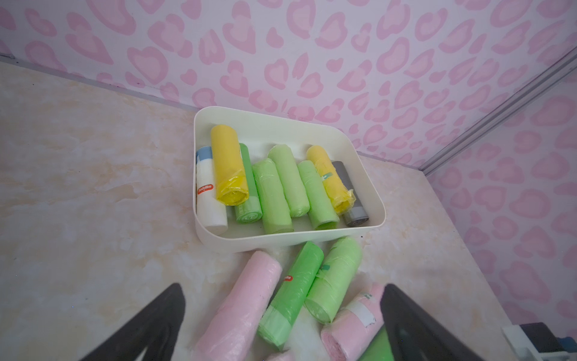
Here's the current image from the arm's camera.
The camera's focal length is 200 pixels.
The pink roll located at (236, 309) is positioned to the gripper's left.
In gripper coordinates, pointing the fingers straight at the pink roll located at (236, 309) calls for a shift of 2.2 inches to the left and 6.2 inches down.
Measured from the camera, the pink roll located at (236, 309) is 9.8 inches away.
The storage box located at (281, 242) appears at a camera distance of 12.6 inches.
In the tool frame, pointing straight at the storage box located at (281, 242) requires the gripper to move down.
